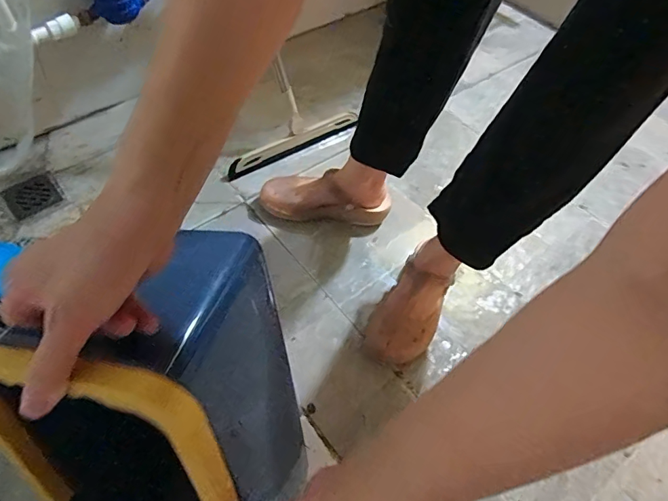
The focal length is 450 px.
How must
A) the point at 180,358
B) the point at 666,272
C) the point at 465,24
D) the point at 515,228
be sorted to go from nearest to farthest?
the point at 666,272 → the point at 180,358 → the point at 465,24 → the point at 515,228

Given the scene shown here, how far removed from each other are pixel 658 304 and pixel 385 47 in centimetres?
55.4

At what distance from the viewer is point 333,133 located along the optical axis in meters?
1.06

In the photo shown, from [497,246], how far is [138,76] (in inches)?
32.35

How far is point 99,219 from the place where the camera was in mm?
226

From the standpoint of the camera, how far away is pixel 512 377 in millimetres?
245

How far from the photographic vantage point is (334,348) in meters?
0.78

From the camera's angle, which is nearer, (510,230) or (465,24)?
(465,24)

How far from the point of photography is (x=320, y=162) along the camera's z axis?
103.8 cm

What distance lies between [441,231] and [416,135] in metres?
0.16

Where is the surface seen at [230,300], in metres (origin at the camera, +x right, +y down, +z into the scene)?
(-0.083, 0.040, 0.350)

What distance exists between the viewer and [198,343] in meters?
0.30

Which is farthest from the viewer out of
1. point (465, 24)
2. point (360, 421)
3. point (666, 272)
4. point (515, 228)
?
point (360, 421)

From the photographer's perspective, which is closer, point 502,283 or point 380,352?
point 380,352

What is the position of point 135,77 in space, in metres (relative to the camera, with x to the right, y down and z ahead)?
(-0.450, -0.393, 0.958)

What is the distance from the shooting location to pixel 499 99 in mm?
1249

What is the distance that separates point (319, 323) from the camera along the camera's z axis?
798 mm

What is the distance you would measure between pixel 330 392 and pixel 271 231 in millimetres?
325

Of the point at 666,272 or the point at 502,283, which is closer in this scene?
the point at 666,272

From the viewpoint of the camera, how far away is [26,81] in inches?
29.45

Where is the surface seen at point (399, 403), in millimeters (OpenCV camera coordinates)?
(99, 243, 747)

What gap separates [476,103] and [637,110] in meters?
0.81

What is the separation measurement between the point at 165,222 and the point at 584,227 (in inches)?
38.65
